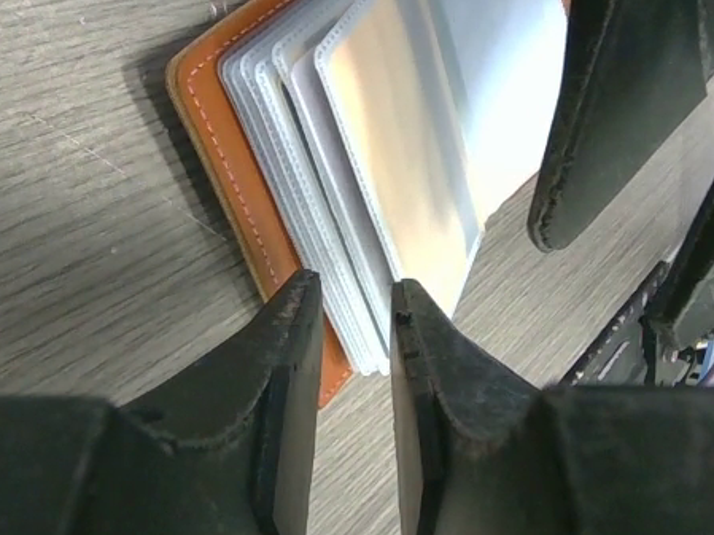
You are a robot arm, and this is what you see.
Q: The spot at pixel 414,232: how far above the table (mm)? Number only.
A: 18
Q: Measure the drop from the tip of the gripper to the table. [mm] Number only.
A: 27
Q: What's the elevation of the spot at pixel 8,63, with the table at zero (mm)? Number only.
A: 0
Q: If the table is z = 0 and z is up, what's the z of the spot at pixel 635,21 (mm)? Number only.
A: 62
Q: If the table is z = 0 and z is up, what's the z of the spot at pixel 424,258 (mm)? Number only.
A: 18
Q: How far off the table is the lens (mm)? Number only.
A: 121
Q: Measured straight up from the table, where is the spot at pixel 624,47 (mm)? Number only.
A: 61
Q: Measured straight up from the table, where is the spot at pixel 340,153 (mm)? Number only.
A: 18
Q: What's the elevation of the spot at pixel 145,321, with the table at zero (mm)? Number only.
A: 0
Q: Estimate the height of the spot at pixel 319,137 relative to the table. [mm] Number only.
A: 19
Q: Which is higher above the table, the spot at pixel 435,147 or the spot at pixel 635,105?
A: spot at pixel 635,105
